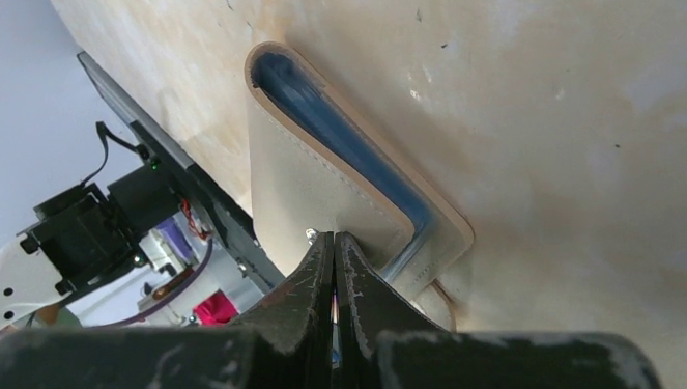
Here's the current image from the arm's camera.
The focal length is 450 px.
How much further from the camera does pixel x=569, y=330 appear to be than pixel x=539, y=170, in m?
0.021
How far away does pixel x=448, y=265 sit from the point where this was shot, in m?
0.126
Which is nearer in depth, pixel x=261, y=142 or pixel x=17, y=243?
pixel x=261, y=142
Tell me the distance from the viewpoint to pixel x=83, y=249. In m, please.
0.416
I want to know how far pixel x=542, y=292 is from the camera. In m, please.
0.104
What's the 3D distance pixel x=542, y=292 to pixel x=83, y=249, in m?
0.425
